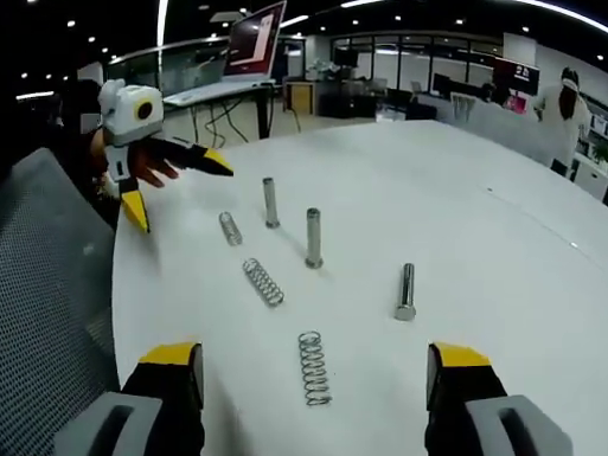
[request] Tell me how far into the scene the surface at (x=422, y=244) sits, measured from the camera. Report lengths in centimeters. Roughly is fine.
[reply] 26 centimeters
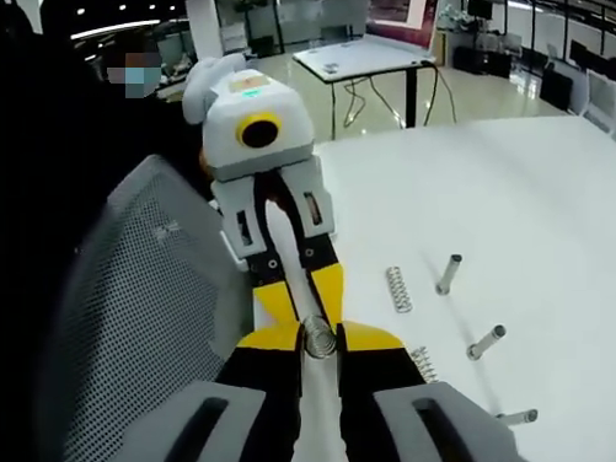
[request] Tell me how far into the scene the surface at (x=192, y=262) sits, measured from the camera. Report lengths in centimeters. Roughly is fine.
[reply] 25 centimeters
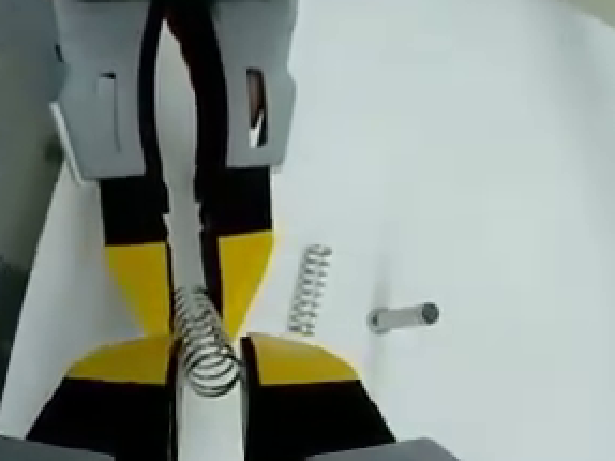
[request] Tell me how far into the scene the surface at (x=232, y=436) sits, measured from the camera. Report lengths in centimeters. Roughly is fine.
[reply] 23 centimeters
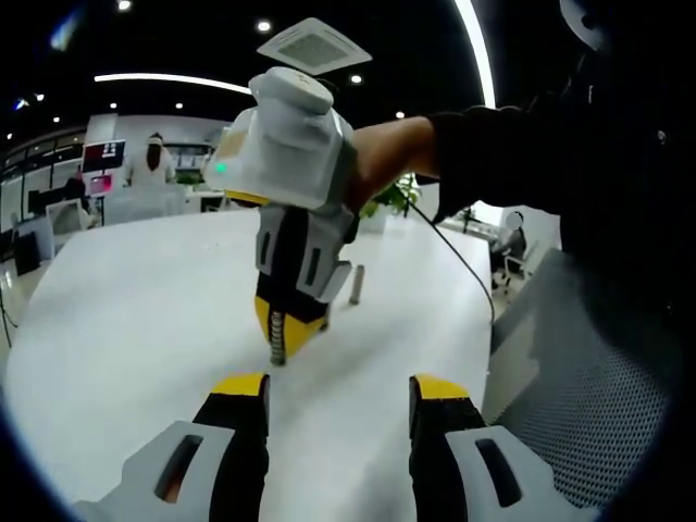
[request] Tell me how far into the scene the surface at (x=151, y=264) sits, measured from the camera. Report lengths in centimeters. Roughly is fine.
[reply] 34 centimeters
